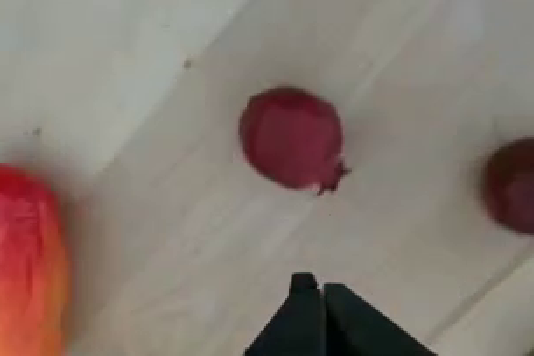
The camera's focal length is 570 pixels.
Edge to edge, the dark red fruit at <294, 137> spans 0.046m.
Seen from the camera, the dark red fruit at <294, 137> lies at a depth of 0.244m.
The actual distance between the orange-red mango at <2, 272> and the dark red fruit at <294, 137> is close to 0.147m.
